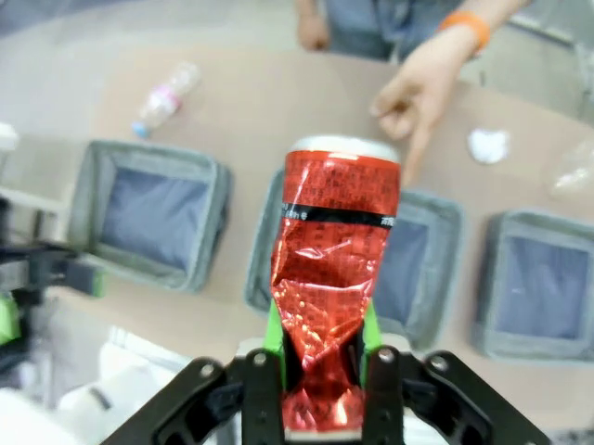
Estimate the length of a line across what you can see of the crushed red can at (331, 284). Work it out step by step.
True size ≈ 4.2 cm
Edges: (271, 276), (372, 291)
Size in pixels = √((372 − 271)² + (291 − 276)²) = 102 px
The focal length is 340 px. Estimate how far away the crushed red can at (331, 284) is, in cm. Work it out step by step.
Distance = focal length × true size ÷ size in pixels = 340 × 4.2 ÷ 102 = 14.0 cm
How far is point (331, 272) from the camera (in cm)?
13.5
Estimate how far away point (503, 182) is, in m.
0.51
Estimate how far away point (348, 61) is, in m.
0.58
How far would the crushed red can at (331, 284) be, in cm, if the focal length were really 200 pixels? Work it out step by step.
Distance = focal length × true size ÷ size in pixels = 200 × 4.2 ÷ 102 = 8.2 cm
